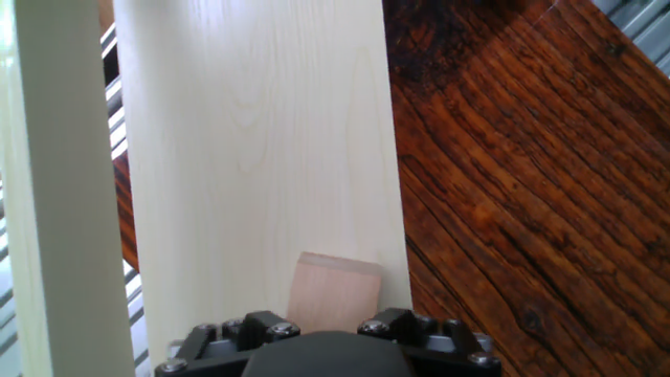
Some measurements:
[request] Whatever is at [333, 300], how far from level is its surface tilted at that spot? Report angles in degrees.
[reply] 7
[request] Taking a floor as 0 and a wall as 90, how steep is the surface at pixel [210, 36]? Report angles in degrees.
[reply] 2
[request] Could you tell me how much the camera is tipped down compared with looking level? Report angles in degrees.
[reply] 90
